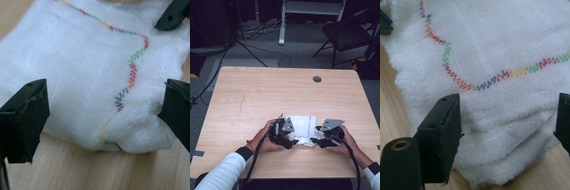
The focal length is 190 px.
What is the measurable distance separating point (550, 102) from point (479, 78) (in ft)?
0.141

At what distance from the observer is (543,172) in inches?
4.37

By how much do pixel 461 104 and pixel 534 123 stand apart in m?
0.045

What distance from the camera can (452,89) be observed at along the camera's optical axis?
9.9 centimetres

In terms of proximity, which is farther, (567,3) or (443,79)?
(567,3)

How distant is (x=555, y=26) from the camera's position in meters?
0.122

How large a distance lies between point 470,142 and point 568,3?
0.405ft

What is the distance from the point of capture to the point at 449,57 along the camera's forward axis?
11.8 cm

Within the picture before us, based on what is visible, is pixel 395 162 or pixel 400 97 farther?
pixel 400 97

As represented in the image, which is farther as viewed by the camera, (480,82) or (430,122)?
(480,82)

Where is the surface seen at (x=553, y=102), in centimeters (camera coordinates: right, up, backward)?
(4.2, -0.4, -9.8)

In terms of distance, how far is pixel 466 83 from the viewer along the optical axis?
113 mm

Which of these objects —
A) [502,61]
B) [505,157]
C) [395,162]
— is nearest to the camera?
[395,162]

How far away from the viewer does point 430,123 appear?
0.222ft

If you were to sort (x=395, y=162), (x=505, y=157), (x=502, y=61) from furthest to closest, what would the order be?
(x=502, y=61) → (x=505, y=157) → (x=395, y=162)

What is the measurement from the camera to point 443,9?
0.129 m

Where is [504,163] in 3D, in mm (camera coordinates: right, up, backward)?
(15, -35, -95)

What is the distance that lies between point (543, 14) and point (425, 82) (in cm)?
9.0

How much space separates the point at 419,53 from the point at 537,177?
98mm

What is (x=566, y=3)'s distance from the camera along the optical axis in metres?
0.136

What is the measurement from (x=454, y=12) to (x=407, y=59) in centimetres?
4.9

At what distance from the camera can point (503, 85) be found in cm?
11.3

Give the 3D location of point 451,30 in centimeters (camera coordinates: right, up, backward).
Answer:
(-1.5, 4.2, -12.4)
